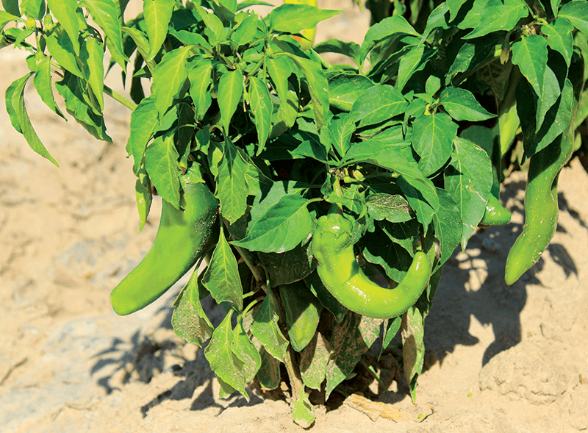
- Give me the longest visible dimension of the curved green chile pepper at pixel (539, 206). Measure in metres.
- 0.154m
- Is the curved green chile pepper at pixel (539, 206) small enough across to fit a 0.071m opening? Write 1 for yes and 0 for no.
- 1
- Teleop here, how wide is the broad green leaf at pixel (468, 183) so I can set the jaws? Measure in metres.
- 0.040m
- What would a ruler say the brown dry leaf at pixel (381, 409) is, lengthwise? Measure in metres.
- 0.088m
- between the broad green leaf at pixel (468, 183) and the brown dry leaf at pixel (381, 409) which is further from camera
- the brown dry leaf
- Tell me the distance between the camera and the curved green chile pepper at pixel (539, 206). Measure in metres.
- 0.765m
- What is the longest measurement of the broad green leaf at pixel (468, 183)? Measure in metres.
- 0.093m
